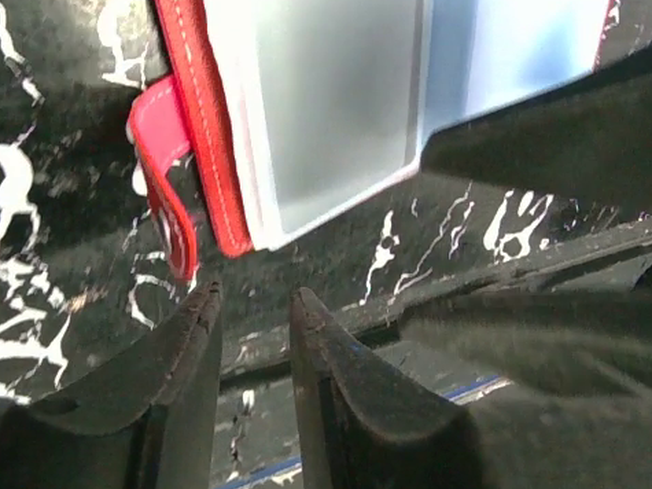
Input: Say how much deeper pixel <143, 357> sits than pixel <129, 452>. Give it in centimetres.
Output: Around 3.9 centimeters.
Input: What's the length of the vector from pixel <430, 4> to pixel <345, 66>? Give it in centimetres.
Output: Around 3.0 centimeters.
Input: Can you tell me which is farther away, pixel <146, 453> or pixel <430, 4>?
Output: Pixel <430, 4>.
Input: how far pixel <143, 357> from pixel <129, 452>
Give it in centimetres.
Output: Around 4.0 centimeters.
